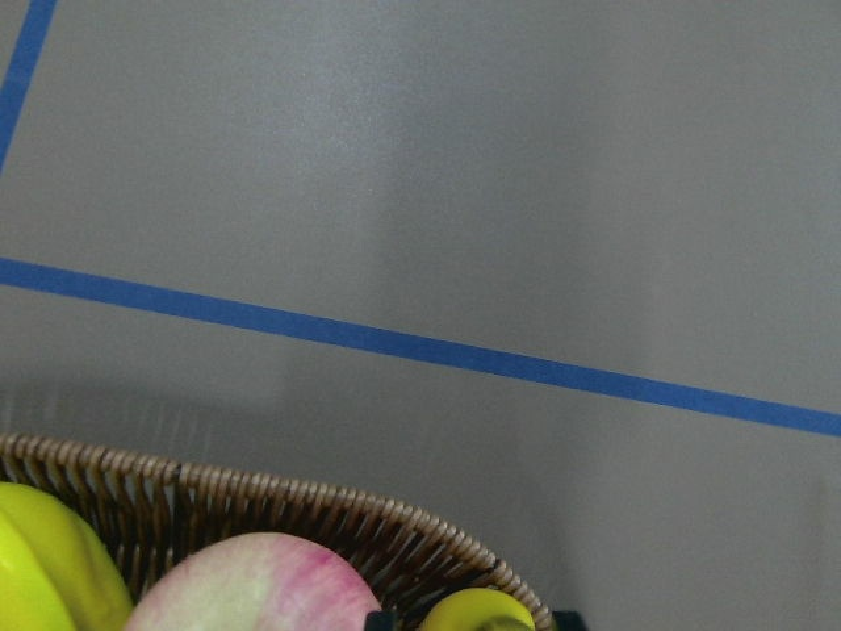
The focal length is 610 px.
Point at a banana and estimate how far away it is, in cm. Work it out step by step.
Position in the image: (475, 607)
Opposite edges: (431, 609), (527, 609)
Size in pixels = 527 - 431 = 96 px
True size ~ 2.9 cm
Depth = focal length * true size / size in pixels = 610 * 2.9 / 96 = 18.4 cm
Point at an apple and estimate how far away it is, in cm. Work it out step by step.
Position in the image: (258, 581)
Opposite edges: (159, 581), (364, 581)
Size in pixels = 364 - 159 = 205 px
True size ~ 5.8 cm
Depth = focal length * true size / size in pixels = 610 * 5.8 / 205 = 17.3 cm
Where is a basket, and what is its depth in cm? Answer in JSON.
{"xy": [155, 509], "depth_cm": 20.4}
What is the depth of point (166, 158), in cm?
25.1
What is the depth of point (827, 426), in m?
0.273
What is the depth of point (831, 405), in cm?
27.6
